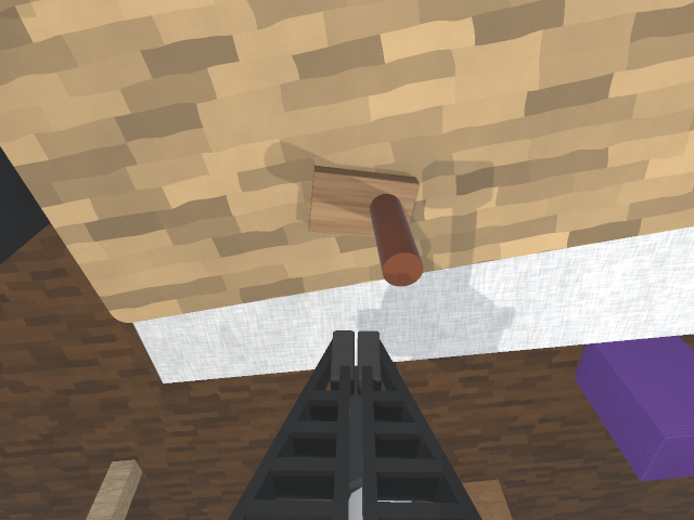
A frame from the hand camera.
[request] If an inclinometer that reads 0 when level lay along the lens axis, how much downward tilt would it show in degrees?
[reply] 57 deg
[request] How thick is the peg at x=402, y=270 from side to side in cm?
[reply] 2.0 centimetres
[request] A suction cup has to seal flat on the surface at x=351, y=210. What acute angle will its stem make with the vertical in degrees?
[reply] 0 deg
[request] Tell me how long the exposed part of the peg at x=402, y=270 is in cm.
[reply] 6.9 centimetres
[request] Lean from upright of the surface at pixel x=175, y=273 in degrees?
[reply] 90 deg
